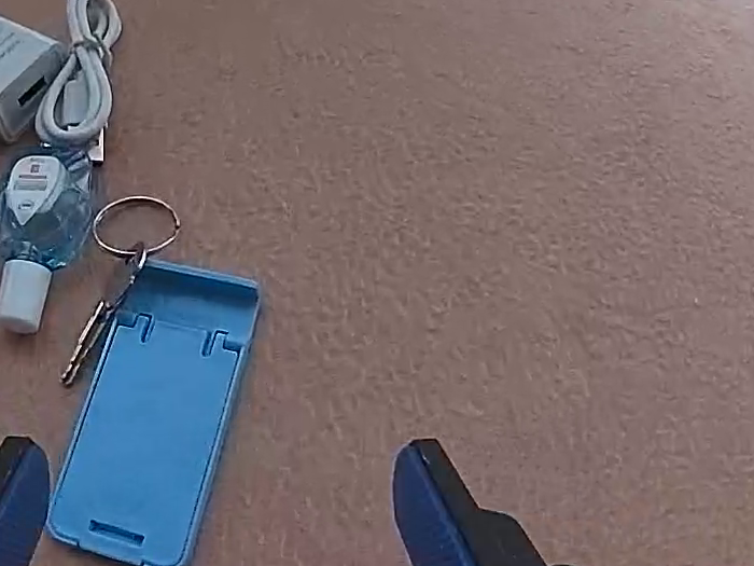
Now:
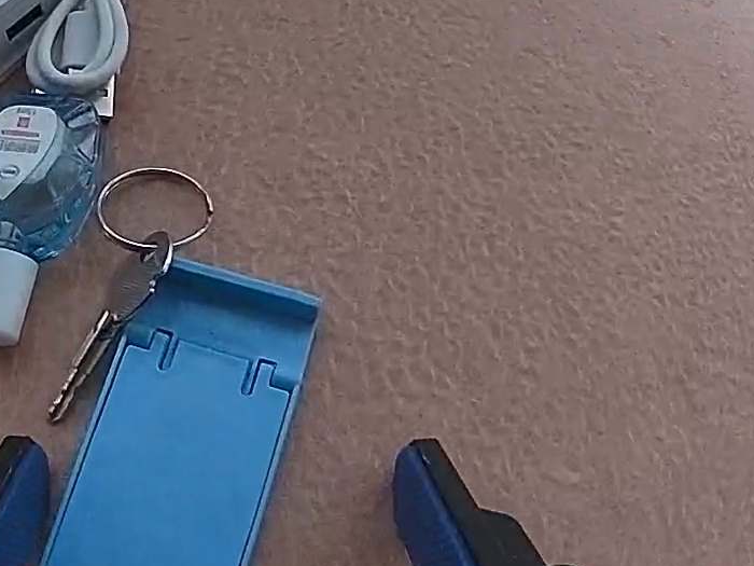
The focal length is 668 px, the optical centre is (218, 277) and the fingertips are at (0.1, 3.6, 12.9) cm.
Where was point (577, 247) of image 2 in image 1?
[478, 231]
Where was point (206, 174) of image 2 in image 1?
[176, 198]
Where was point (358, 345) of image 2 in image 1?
[291, 316]
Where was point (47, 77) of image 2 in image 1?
[52, 133]
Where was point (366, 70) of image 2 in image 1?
[301, 107]
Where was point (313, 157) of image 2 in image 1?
[257, 179]
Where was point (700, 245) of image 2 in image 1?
[597, 220]
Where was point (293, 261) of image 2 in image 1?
[241, 258]
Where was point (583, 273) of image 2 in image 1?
[482, 251]
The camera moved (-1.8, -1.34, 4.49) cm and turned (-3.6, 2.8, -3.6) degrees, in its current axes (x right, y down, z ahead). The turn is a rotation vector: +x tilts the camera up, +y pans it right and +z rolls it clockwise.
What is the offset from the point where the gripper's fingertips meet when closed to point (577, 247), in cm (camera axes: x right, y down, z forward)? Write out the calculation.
Same point in image 1: (478, 231)
Lens distortion: too large to triangulate
Depth by eye ≈ 14.4 cm
Right of the camera ≈ 8.6 cm
Down from the camera ≈ -0.7 cm
From the fingertips = (right, down, depth) − fingertips = (8.6, -0.7, 14.4) − (0.1, 3.6, 12.9) = (8.5, -4.3, 1.5) cm
Would closing now pinch that exact spot? no
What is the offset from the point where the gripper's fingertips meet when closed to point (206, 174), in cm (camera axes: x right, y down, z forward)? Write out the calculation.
Same point in image 1: (176, 198)
Lens distortion: small
Without the rotation = (176, 198) rotated by (3.6, -2.8, 3.6) degrees = (149, 151)
Parallax in x = 149 − 206 = -57 px
Pixels from centre = 149 − 218 = -69 px
Depth = (focal length × move right − pixels from centre × move ahead) / parallax = (668 × (-1.8) − (-69) × 4.49) / (-57) = (-1202.4 − (-309.81)) / (-57) = -892.59 / (-57) = 15.7 cm
Right of the camera = (x − centre x) × depth / focal length = (206 − 218) × 15.7 / 668 = -0.3 cm
Down from the camera = (y − centre y) × depth / focal length = (174 − 277) × 15.7 / 668 = -2.4 cm
From the fingertips = (right, down, depth) − fingertips = (-0.3, -2.4, 15.7) − (0.1, 3.6, 12.9) = (-0.4, -6.0, 2.8) cm
Would closing now pinch that exact spot? no
